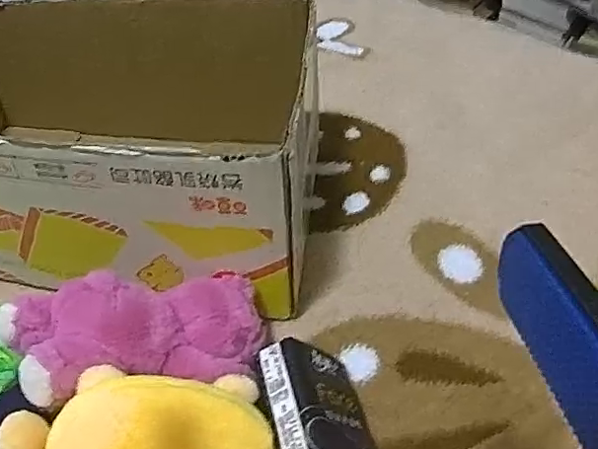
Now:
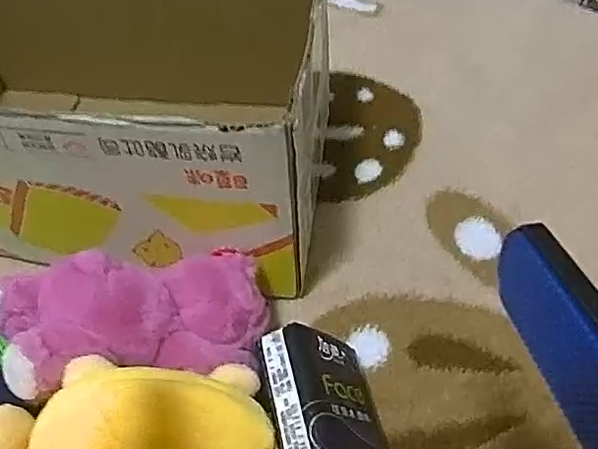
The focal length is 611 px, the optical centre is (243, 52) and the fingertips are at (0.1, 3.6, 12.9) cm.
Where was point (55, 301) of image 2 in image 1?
[67, 316]
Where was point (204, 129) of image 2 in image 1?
[208, 159]
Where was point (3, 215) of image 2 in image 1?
[13, 241]
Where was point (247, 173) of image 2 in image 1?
[246, 200]
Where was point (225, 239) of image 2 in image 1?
[224, 263]
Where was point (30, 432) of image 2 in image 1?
[46, 436]
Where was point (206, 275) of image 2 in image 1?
[207, 295]
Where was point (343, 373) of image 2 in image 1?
[336, 383]
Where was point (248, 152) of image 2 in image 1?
[247, 180]
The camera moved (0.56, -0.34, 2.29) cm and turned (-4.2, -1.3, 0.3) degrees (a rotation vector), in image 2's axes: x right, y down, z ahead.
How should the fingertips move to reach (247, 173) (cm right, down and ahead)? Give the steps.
In image 1: (246, 200)
Lens distortion: too large to triangulate
Depth ≈ 22.6 cm
Right of the camera = (x - centre x) · depth / focal length = (247 - 243) · 22.6 / 611 = 0.1 cm
Down from the camera = (y - centre y) · depth / focal length = (173 - 52) · 22.6 / 611 = 4.5 cm
From the fingertips = (right, down, depth) - fingertips = (0.1, 4.5, 22.6) - (0.1, 3.6, 12.9) = (0.0, 0.9, 9.7) cm
Between the fingers? no
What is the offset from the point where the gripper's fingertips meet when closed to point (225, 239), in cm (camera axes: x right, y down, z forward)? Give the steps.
In image 1: (224, 263)
Lens distortion: too large to triangulate
Depth ≈ 25.4 cm
Right of the camera ≈ -0.8 cm
Down from the camera ≈ 8.0 cm
From the fingertips = (right, down, depth) - fingertips = (-0.8, 8.0, 25.4) - (0.1, 3.6, 12.9) = (-0.9, 4.4, 12.5) cm
Between the fingers? no
